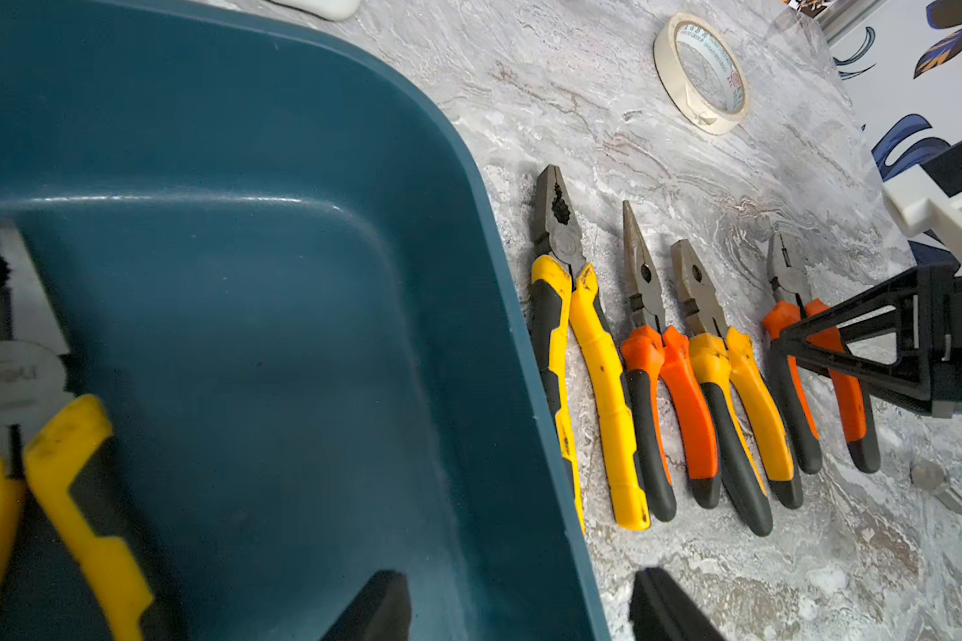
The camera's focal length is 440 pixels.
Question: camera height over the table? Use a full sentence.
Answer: The camera is 17.4 centimetres above the table.

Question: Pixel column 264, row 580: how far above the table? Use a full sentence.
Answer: Pixel column 264, row 580 is 0.0 centimetres above the table.

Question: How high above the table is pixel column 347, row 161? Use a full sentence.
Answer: Pixel column 347, row 161 is 3.0 centimetres above the table.

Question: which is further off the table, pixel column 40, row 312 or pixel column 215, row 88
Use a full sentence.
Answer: Of pixel column 40, row 312 and pixel column 215, row 88, pixel column 215, row 88 is higher.

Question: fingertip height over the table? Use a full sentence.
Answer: The fingertips are 8.0 centimetres off the table.

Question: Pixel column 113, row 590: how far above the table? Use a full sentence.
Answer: Pixel column 113, row 590 is 1.9 centimetres above the table.

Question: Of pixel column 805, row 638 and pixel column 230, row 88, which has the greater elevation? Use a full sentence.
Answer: The one that's higher is pixel column 230, row 88.

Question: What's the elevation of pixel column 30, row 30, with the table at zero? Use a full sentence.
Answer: Relative to the table, the height of pixel column 30, row 30 is 5.6 centimetres.

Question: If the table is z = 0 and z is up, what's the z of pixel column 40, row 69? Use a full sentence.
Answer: Relative to the table, the height of pixel column 40, row 69 is 4.6 centimetres.

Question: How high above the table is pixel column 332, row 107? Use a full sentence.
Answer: Relative to the table, the height of pixel column 332, row 107 is 4.9 centimetres.

